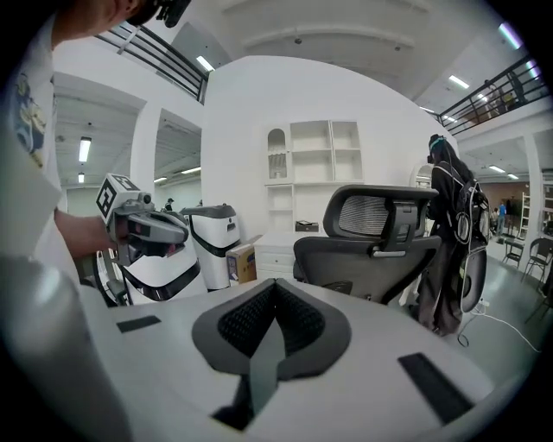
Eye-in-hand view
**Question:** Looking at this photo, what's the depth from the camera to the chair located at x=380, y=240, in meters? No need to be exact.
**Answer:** ~0.28 m.

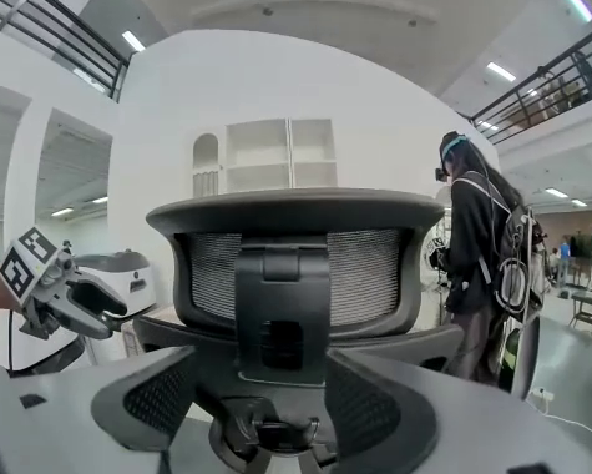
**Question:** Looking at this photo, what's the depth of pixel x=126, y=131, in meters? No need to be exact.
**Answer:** ~1.33 m.

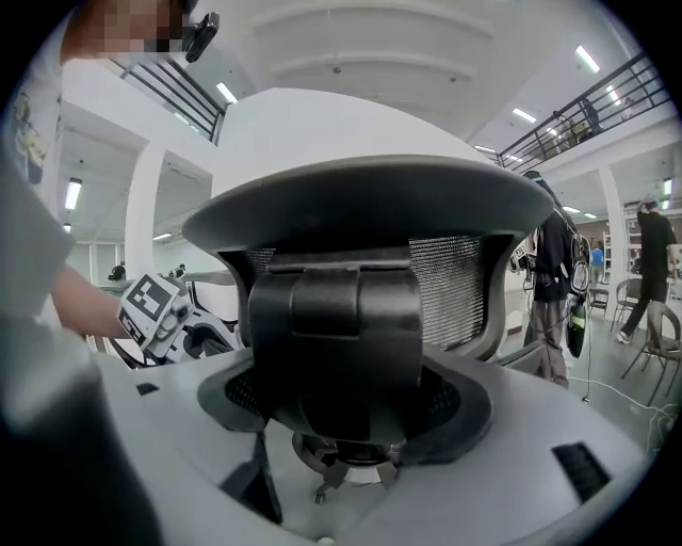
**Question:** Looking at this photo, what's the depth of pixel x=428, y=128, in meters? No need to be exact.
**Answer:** ~1.38 m.

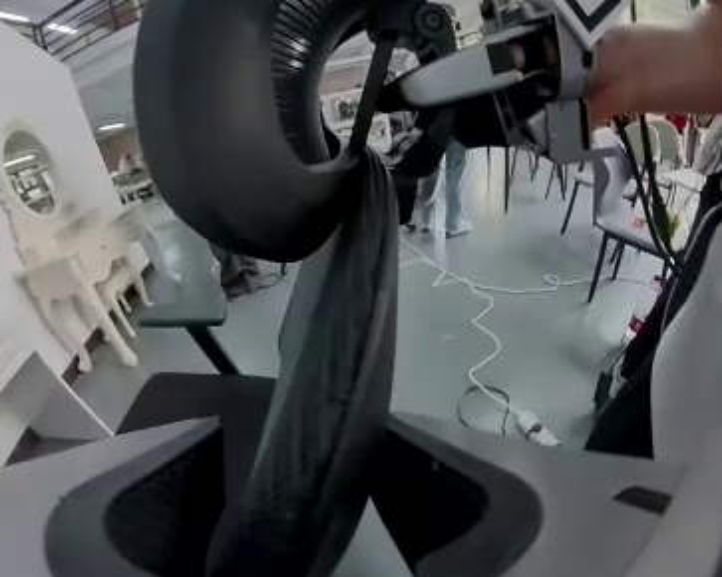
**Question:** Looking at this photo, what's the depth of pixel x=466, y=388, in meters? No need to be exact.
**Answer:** ~1.15 m.

